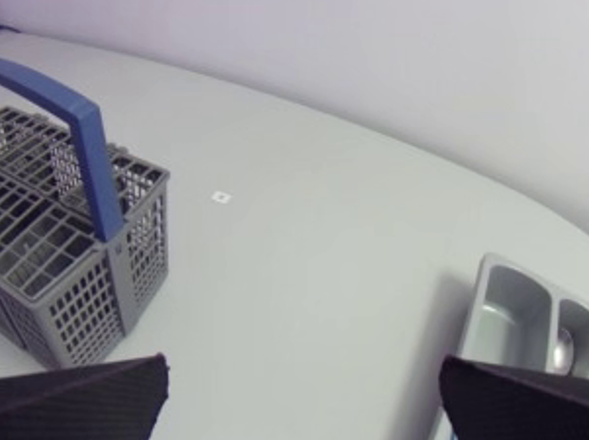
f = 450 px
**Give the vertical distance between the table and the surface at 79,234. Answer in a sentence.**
It's 11.9 cm up.

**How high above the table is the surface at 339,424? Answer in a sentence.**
It's 0.0 cm up.

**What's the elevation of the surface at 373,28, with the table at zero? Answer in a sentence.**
Its height is 14.9 cm.

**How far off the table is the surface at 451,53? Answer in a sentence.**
It's 15.5 cm up.

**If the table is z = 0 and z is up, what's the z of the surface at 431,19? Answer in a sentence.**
Its height is 19.3 cm.

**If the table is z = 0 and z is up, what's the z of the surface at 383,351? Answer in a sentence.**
It's 0.0 cm up.

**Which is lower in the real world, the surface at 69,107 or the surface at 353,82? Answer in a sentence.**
The surface at 353,82 is lower.

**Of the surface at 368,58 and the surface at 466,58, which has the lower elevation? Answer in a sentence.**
It's the surface at 368,58.

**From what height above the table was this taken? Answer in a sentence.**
It's 32.7 cm up.

